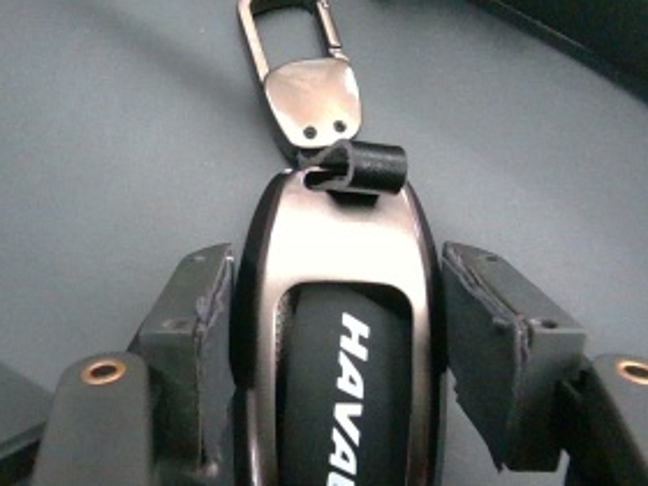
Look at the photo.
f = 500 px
Relative to the camera, the dark metal key fob at (343, 369) sits at a depth of 0.083 m.
Depth comparison of the spot at pixel (322, 387) and the silver carabiner clip at (292, 31): the farther is the silver carabiner clip at (292, 31).
The estimated depth of the spot at pixel (54, 98) from the camera is 0.115 m.
The distance between the lens and the spot at pixel (302, 126) is 0.116 m.
Comparing the spot at pixel (239, 383) and the spot at pixel (408, 40), the more distant object is the spot at pixel (408, 40).
The camera is separated from the spot at pixel (313, 59) by 0.119 m.
